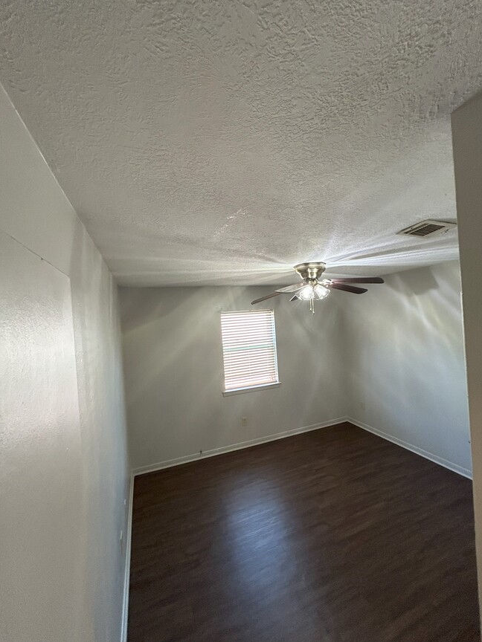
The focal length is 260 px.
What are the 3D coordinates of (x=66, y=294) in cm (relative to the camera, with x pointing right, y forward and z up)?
(-59, 89, 9)

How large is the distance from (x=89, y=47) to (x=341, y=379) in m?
4.74

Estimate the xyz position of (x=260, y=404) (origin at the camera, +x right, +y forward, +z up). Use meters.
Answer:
(0.30, 3.94, -1.26)

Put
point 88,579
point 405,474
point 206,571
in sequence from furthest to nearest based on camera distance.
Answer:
point 405,474
point 206,571
point 88,579

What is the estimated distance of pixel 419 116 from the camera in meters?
0.66

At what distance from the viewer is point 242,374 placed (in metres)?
3.91

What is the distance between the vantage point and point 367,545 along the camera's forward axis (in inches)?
83.7

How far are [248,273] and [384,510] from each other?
8.69ft

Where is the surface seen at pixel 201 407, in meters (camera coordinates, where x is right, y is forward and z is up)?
(-0.55, 3.62, -1.20)

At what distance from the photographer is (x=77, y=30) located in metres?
0.41

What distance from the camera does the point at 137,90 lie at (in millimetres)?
521

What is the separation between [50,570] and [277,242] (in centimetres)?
166

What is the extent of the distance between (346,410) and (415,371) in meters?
1.49

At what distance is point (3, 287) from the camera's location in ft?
1.59

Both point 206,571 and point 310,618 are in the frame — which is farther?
point 206,571

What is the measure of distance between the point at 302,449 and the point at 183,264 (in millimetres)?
3033

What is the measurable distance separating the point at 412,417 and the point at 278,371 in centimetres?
186

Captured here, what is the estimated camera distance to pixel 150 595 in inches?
72.0

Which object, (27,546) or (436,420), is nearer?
(27,546)

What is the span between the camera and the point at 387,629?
1560 millimetres

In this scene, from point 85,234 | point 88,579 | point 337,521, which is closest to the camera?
point 88,579

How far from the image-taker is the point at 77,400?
0.92 metres

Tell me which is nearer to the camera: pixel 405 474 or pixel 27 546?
pixel 27 546
